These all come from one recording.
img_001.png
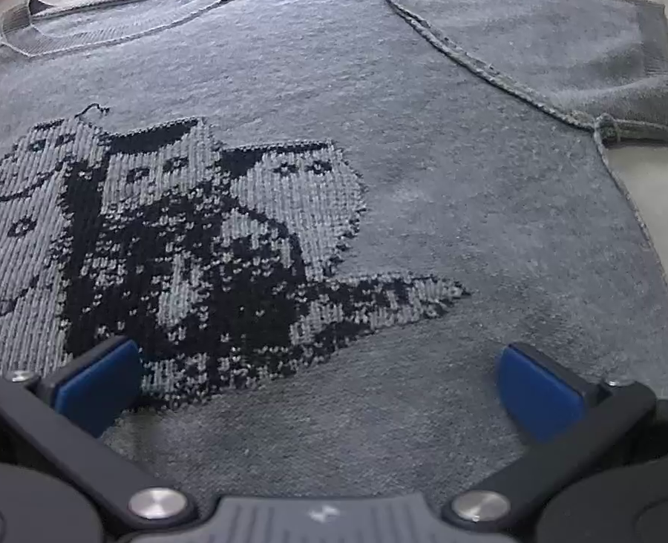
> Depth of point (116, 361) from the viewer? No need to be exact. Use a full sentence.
Seen from the camera, point (116, 361) lies at a depth of 0.12 m.
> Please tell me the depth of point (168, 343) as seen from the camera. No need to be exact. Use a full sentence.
From where the picture was taken, point (168, 343) is about 0.16 m away.
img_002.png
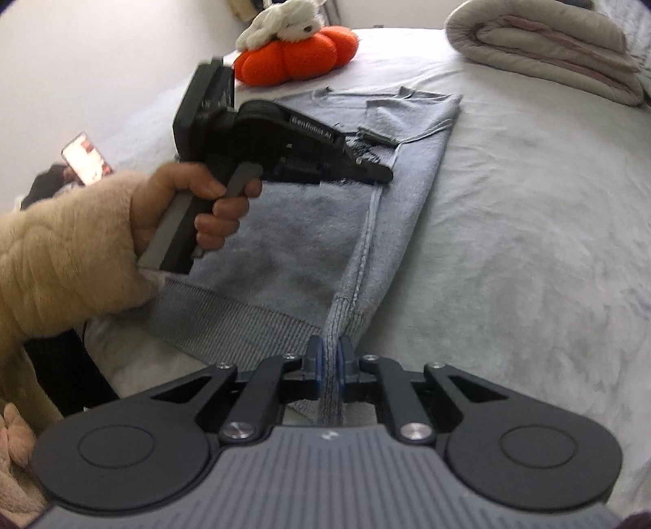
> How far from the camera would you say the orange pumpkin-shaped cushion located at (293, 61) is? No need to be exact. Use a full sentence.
Judging by eye, the orange pumpkin-shaped cushion located at (293, 61) is 0.58 m from the camera.
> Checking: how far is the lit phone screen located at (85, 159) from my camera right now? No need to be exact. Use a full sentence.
The estimated depth of the lit phone screen located at (85, 159) from the camera is 0.46 m.
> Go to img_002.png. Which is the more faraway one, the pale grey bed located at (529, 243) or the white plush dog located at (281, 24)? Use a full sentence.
Between the pale grey bed located at (529, 243) and the white plush dog located at (281, 24), the one lying at greater depth is the white plush dog.
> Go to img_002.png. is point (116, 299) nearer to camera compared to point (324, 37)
Yep
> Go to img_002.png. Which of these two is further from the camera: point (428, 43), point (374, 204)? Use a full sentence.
Depth comparison of point (428, 43) and point (374, 204): the farther is point (428, 43).
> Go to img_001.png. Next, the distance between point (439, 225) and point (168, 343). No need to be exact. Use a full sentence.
The distance from point (439, 225) to point (168, 343) is 0.09 m.
